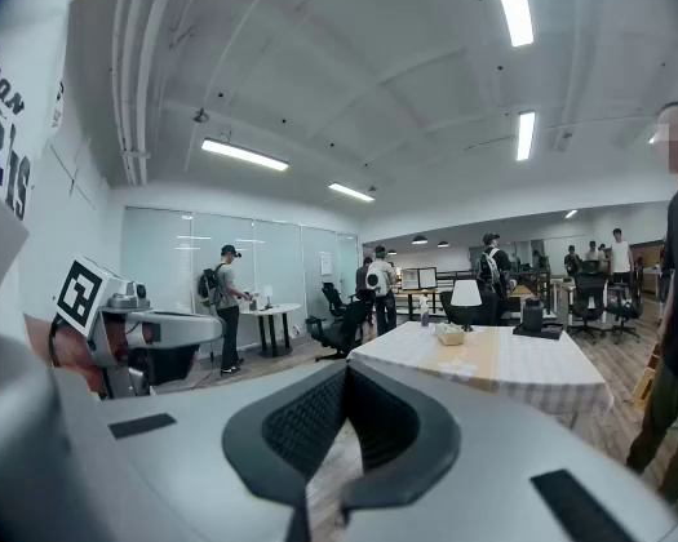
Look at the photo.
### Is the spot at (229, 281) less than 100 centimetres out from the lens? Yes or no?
no

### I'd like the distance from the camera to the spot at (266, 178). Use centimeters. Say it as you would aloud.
three hundred sixty-nine centimetres

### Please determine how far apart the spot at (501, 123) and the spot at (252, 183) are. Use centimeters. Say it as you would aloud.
four hundred seventy-four centimetres

